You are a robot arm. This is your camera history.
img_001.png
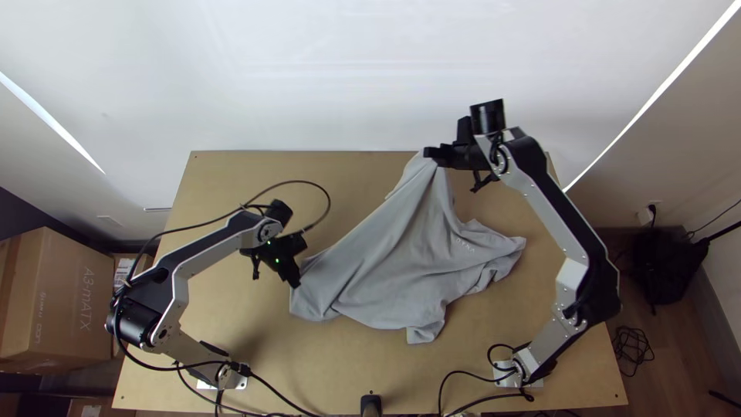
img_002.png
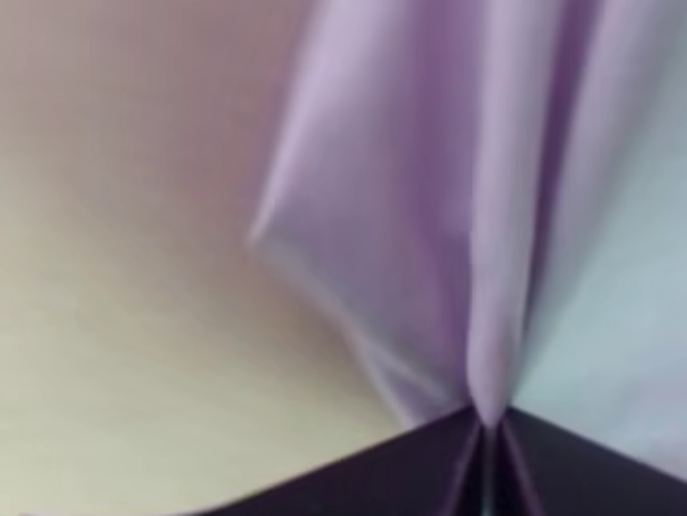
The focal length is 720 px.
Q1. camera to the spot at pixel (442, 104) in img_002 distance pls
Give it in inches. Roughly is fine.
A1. 4 in

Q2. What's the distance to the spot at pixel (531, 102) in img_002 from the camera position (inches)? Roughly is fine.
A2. 4 in

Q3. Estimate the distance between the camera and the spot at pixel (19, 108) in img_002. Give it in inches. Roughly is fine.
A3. 4 in

